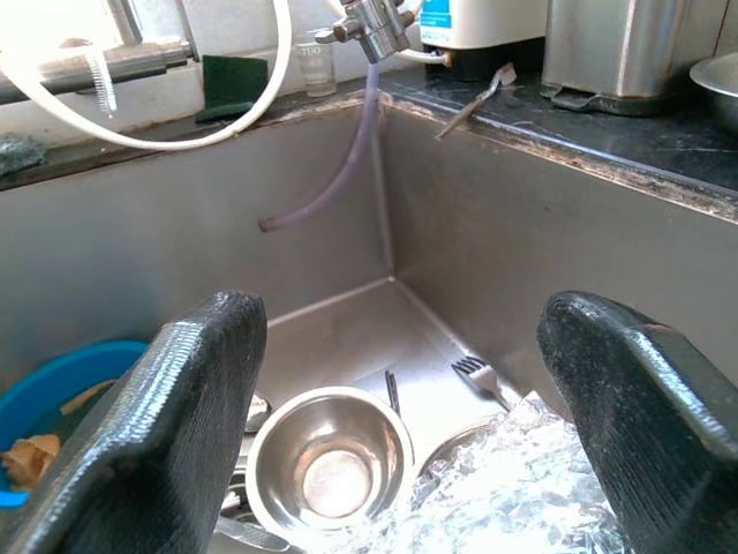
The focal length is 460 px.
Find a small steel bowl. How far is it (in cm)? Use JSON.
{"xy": [329, 468], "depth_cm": 38.6}
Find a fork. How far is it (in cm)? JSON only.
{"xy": [479, 374], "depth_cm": 43.1}
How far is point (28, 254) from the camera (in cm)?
40.7
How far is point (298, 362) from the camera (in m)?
0.489
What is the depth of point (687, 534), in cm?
6.0
